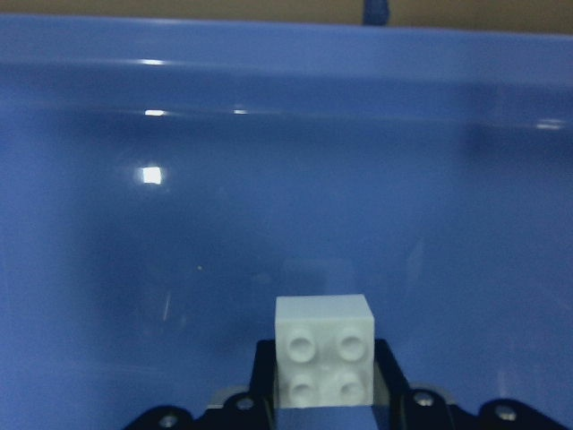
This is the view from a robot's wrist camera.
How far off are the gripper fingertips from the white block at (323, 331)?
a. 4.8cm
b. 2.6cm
b
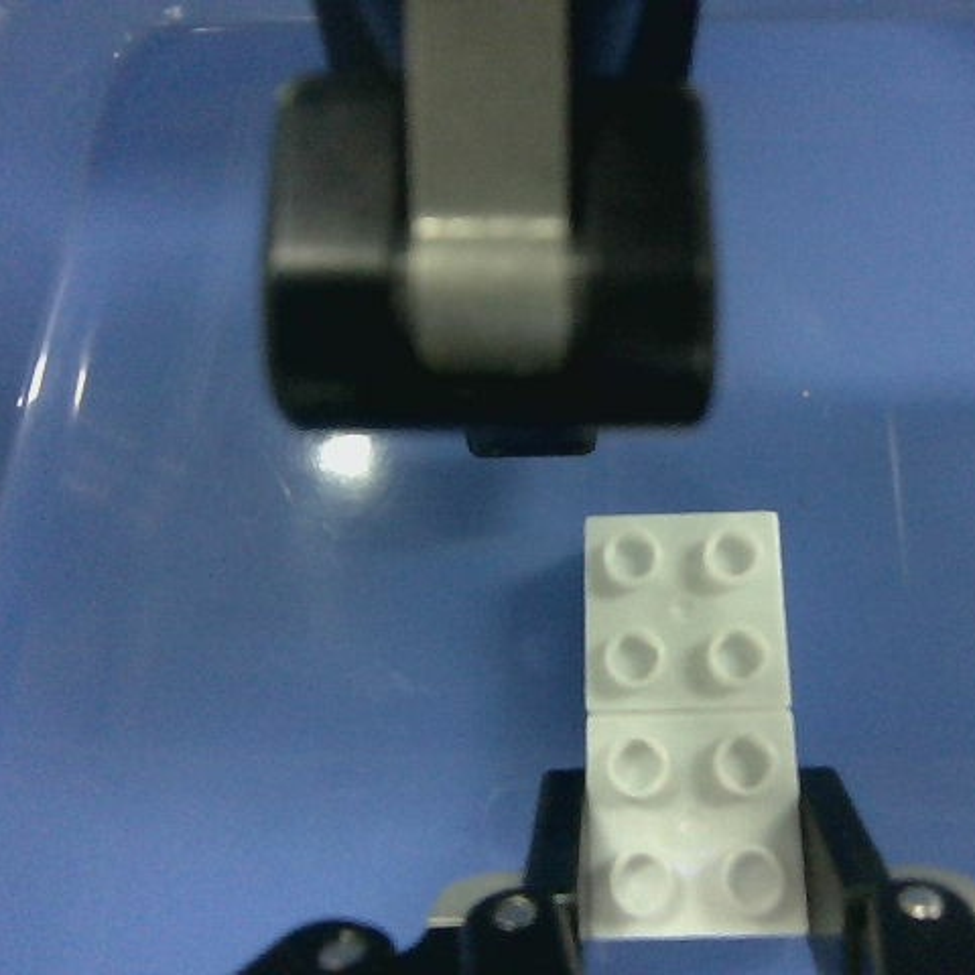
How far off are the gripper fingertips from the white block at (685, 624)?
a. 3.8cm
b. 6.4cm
a
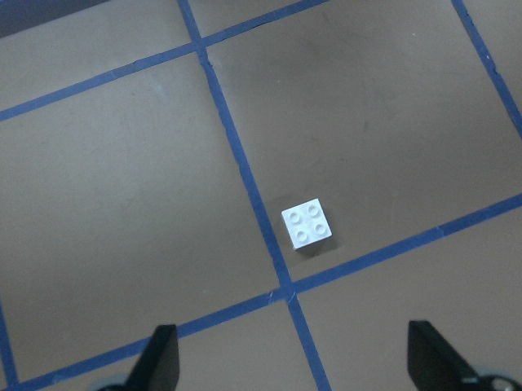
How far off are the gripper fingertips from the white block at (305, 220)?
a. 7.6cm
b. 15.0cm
b
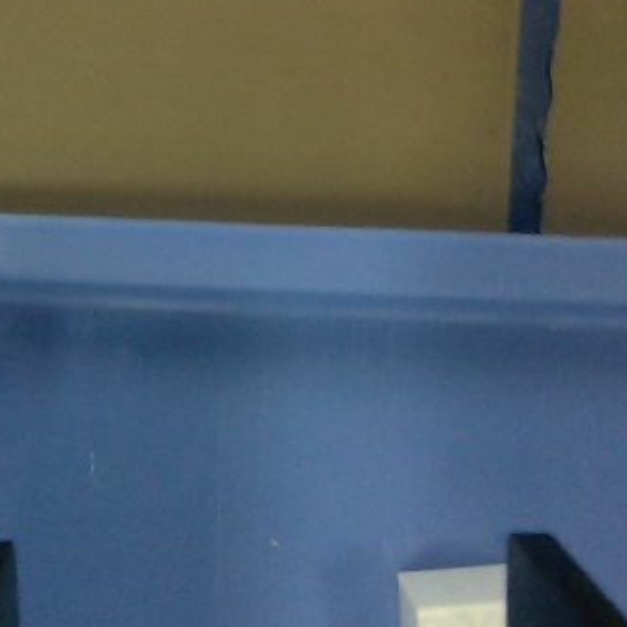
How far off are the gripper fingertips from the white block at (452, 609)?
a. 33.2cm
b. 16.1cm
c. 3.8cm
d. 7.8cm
d
